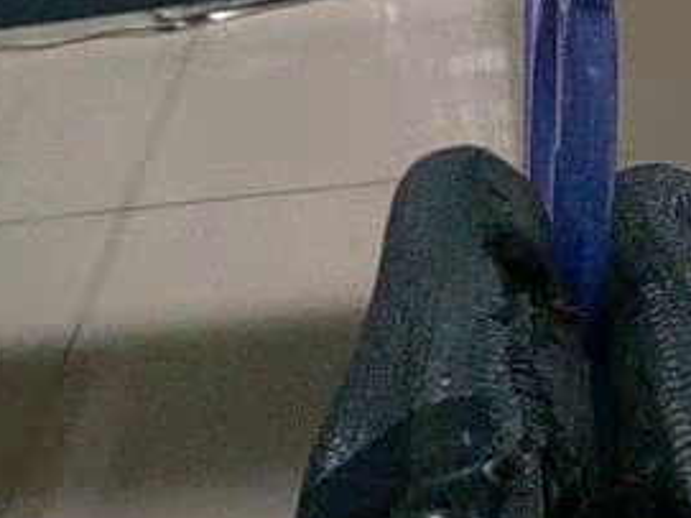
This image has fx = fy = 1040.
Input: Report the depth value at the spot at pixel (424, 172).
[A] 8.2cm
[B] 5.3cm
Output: [A]
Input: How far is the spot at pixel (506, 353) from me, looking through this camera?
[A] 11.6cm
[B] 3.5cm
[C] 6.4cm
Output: [C]
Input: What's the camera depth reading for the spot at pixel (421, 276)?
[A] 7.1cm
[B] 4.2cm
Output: [A]
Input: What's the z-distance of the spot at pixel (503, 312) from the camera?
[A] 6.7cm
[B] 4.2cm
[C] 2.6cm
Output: [A]
